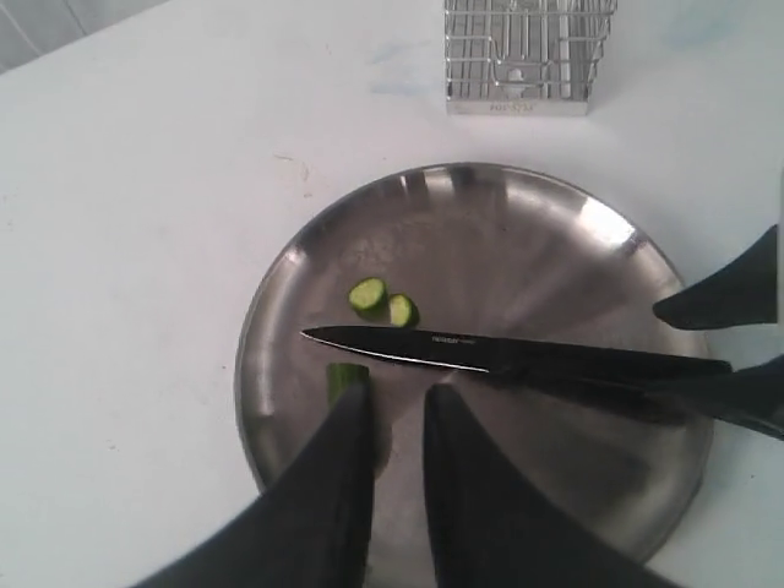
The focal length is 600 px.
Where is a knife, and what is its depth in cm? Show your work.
Location: (507, 358)
Endpoints: (311, 338), (698, 376)
Span in pixels = √((698 - 311)² + (376 - 338)²) = 389 px
True span ≈ 20.8 cm
Depth = focal length × true span / span in pixels = 600 × 20.8 / 389 = 32.1 cm
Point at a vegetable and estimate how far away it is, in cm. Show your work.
Location: (404, 315)
Endpoints: (403, 294), (403, 326)
Span in pixels = 326 - 294 = 32 px
True span ≈ 2.0 cm
Depth = focal length × true span / span in pixels = 600 × 2.0 / 32 = 37.5 cm
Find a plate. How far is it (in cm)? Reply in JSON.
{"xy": [505, 251], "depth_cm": 37.8}
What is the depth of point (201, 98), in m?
0.47
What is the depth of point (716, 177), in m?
0.40
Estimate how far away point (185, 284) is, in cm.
38.7
